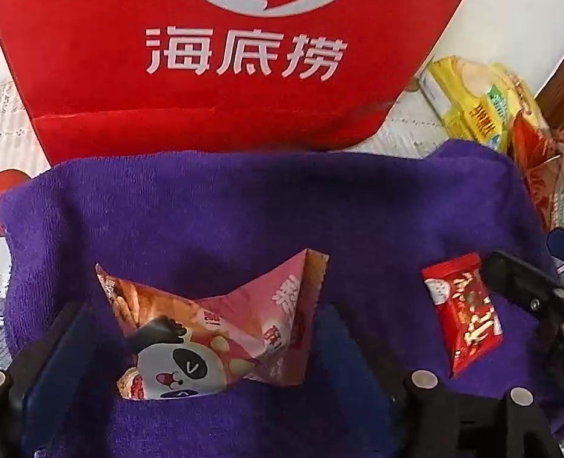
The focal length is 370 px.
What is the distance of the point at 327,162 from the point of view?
21.3cm

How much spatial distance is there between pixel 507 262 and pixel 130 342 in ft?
0.53

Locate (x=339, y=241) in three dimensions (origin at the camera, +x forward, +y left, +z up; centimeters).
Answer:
(22.3, -3.5, -0.8)

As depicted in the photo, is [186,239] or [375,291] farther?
[375,291]

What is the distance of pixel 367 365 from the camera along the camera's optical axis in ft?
0.28

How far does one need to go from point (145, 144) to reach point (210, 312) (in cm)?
11.4

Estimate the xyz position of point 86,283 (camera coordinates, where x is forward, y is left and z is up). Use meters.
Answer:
(0.160, 0.093, -0.028)

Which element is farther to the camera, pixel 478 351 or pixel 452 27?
pixel 452 27

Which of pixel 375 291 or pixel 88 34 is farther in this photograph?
pixel 375 291

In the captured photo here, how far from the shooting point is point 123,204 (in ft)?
0.57

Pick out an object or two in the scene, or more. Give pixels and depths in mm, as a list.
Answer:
- pink panda snack bag (215, 332): 122 mm
- small red candy packet (461, 320): 210 mm
- purple towel (191, 212): 190 mm

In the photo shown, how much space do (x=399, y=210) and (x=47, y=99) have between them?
220 millimetres

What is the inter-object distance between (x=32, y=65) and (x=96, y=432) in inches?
6.87

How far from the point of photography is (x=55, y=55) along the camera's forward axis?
0.13 meters

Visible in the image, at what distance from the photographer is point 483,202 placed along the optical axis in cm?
25.9

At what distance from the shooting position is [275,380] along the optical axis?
170 millimetres

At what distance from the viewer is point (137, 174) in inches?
6.89

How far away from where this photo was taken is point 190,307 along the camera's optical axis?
0.406 ft
